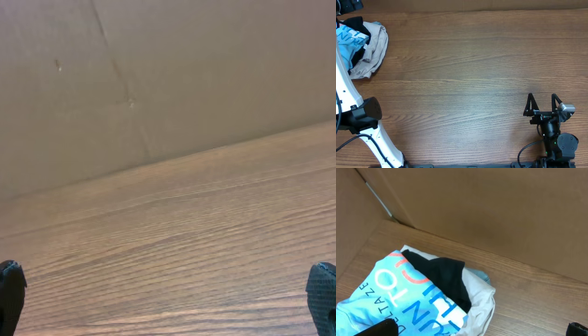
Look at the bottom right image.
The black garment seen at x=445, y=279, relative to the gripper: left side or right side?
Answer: Left
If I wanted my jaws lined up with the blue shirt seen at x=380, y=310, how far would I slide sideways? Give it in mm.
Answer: Left by 164 mm
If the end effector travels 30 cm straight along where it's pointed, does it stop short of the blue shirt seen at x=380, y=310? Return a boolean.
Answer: False
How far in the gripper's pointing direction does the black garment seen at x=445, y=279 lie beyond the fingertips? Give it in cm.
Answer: 26.1 cm
